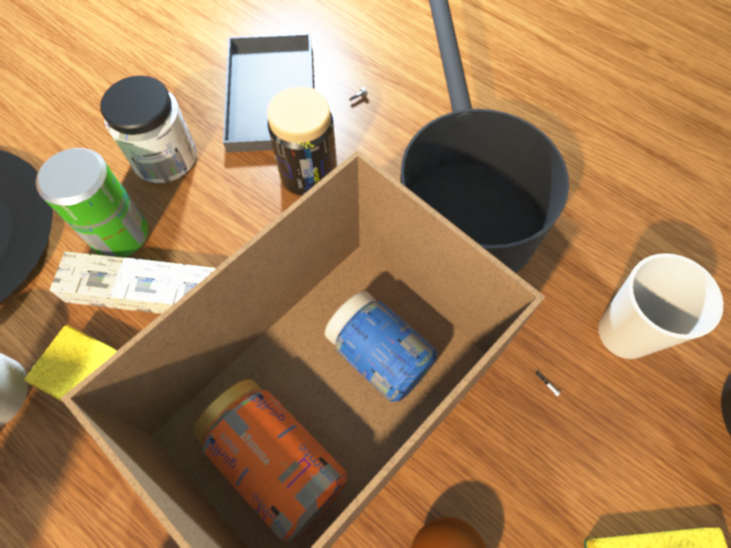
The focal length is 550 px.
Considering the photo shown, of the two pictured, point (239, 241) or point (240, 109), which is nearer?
point (239, 241)

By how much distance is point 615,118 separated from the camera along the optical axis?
2.331ft

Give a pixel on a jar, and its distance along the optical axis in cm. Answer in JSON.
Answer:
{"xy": [270, 458], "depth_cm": 45.8}

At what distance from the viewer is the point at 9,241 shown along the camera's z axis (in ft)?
2.07

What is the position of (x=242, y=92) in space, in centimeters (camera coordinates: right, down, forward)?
(-16.1, -23.8, 72.5)

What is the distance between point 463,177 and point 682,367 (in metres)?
0.31

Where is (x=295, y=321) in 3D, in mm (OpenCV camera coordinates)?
(-75, 50, 591)

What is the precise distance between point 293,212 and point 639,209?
43.0cm

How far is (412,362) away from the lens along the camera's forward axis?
1.652ft

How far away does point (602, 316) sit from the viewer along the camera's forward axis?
23.04 inches

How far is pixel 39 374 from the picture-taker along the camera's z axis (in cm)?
53.2

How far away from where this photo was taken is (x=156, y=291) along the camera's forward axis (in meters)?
0.57

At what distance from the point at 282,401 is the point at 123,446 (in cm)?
17.4

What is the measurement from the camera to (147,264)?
0.58 meters

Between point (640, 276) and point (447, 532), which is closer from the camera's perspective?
point (447, 532)

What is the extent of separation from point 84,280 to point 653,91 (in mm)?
734

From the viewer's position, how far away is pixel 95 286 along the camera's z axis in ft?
1.88

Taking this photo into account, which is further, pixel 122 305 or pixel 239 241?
pixel 239 241

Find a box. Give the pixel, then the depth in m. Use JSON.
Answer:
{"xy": [123, 281], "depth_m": 0.575}

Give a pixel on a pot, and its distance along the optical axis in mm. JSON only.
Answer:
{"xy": [485, 166], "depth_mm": 674}
